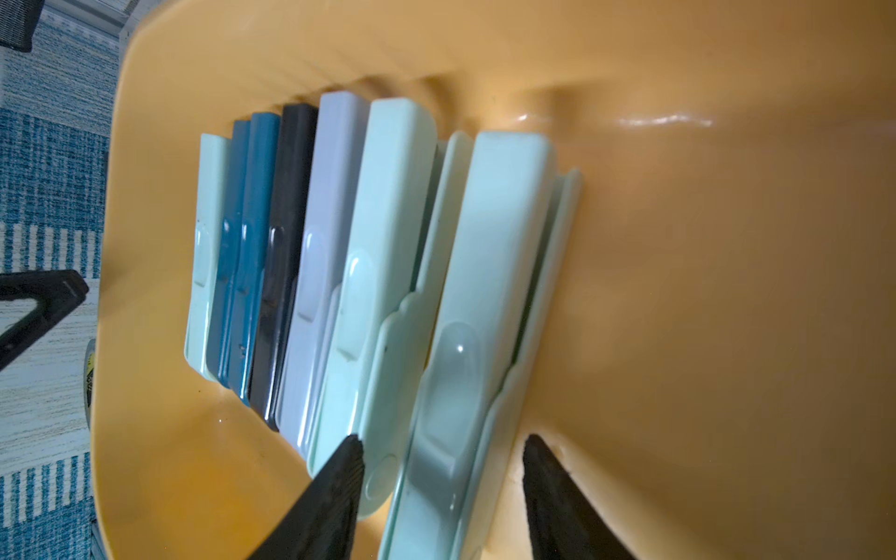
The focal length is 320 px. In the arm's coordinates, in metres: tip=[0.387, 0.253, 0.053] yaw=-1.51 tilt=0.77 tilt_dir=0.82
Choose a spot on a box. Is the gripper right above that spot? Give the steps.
Box: at (727, 291)
Spot straight below the gripper: (445, 457)
Offset right in the picture ~ 0.070 m
Offset up in the picture ~ 0.047 m
Picture right, in the arm's axes = (cos(yaw), sin(yaw)) = (cos(-1.51), sin(-1.51)) = (0.061, -0.998)
Picture up, in the arm's axes = (-sin(yaw), cos(yaw)) = (0.998, 0.061)
Move = offset right * picture right + offset up * picture up = 0.070 * (0.061, -0.998) + 0.047 * (0.998, 0.061) = (0.051, -0.067) m
Goal = tip + move = (0.387, 0.253) + (0.051, -0.067) = (0.438, 0.186) m
Length of the move = sqrt(0.051**2 + (-0.067)**2) = 0.084 m
Lined up (within 0.02 m)? 0.084 >= 0.02, so no
